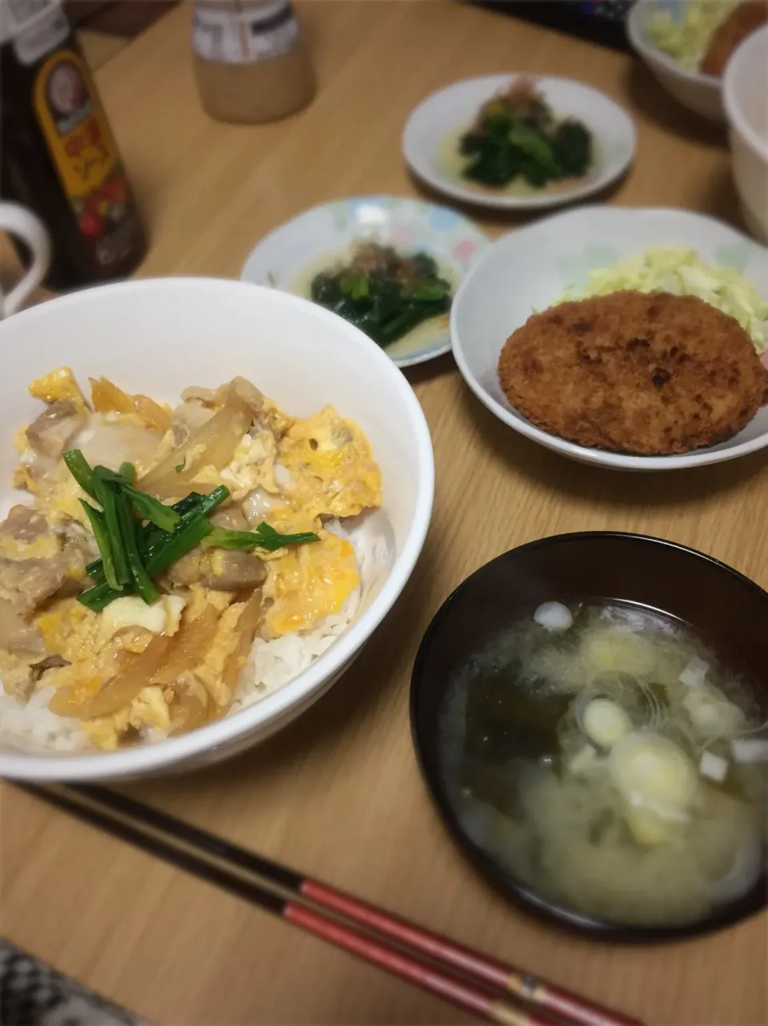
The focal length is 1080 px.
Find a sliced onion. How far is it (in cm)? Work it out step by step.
Location: (115, 685)
Opposite edges: (58, 715), (170, 644)
Size in the image = sqrt((170 - 58)**2 + (715 - 644)**2) = 133 px
Actual size ~ 4.1 cm
Depth = focal length * actual size / size in the image = 1080 * 4.1 / 133 = 33.3 cm
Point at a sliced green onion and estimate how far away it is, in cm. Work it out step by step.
Location: (150, 544)
Opposite edges: (78, 599), (224, 486)
Size in the image = sqrt((224 - 78)**2 + (599 - 486)**2) = 185 px
Actual size ~ 6.0 cm
Depth = focal length * actual size / size in the image = 1080 * 6.0 / 185 = 35.0 cm
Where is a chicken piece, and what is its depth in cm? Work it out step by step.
Location: (218, 569)
Opposite edges: (169, 569), (266, 569)
Size in the image = 266 - 169 = 97 px
Actual size ~ 3.2 cm
Depth = focal length * actual size / size in the image = 1080 * 3.2 / 97 = 35.6 cm
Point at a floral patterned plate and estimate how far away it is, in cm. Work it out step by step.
Location: (378, 225)
Opposite edges: (261, 241), (470, 265)
Size in the image = sqrt((470 - 261)**2 + (265 - 241)**2) = 210 px
Actual size ~ 10.2 cm
Depth = focal length * actual size / size in the image = 1080 * 10.2 / 210 = 52.5 cm
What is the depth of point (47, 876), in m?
0.342
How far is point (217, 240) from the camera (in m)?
0.534
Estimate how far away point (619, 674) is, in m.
0.364
